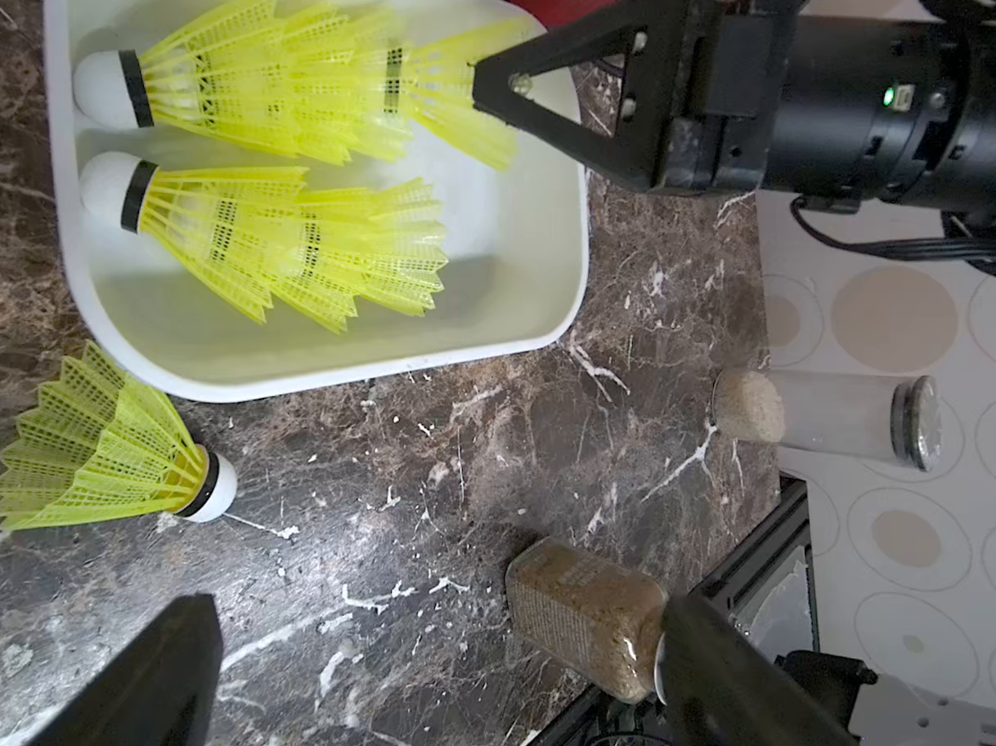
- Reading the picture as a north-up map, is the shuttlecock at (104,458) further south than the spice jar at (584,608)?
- no
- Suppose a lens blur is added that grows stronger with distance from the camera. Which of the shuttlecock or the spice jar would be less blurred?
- the shuttlecock
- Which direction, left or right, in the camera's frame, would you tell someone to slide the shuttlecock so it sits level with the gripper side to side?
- right
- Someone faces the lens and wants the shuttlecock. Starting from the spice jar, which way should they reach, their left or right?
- right
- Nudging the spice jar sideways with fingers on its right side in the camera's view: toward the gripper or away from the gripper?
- toward the gripper
